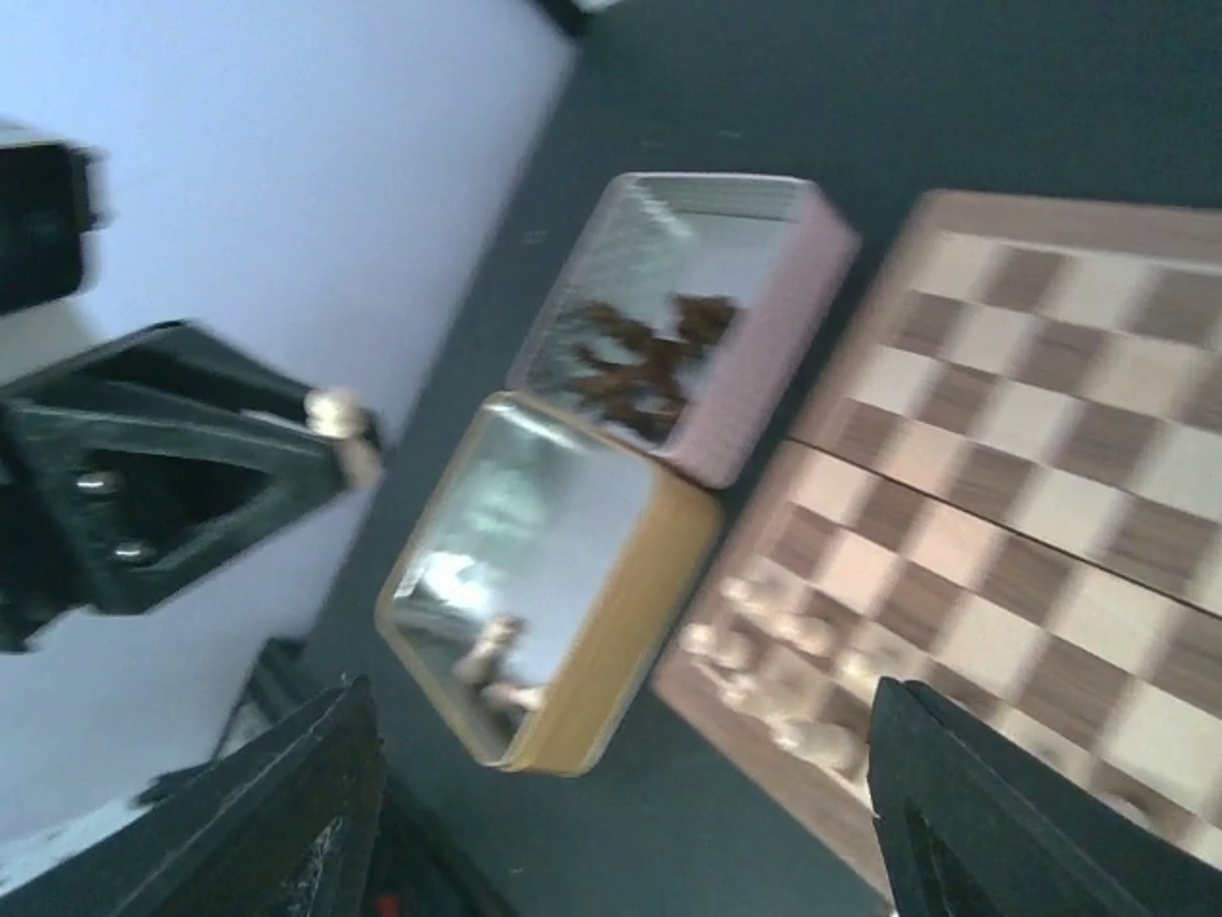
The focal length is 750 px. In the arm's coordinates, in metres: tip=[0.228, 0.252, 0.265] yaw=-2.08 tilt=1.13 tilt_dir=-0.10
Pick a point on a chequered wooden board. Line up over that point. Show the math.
Chequered wooden board: at (1037, 390)
Spot straight below the gripper: (1066, 830)
Gap right in the image ≈ 0.033 m (measured in the arm's xy plane; from this camera angle, the point appears left of the landing spot)
Gap up in the image ≈ 0.160 m
Image right, in the arm's axes = (cos(yaw), sin(yaw)) = (cos(-2.08), sin(-2.08)) = (-0.487, -0.873)
Image up, in the arm's axes = (-sin(yaw), cos(yaw)) = (0.873, -0.487)
Move = gap right × image right + gap up × image up = 0.033 × (-0.487, -0.873) + 0.160 × (0.873, -0.487) = (0.124, -0.107) m
Target = tip + move = (0.228, 0.252) + (0.124, -0.107) = (0.352, 0.145) m
Distance to move = √(0.124² + (-0.107)²) = 0.164 m
Lined up before the move (within 0.02 m)? 0.164 ≥ 0.02, so no
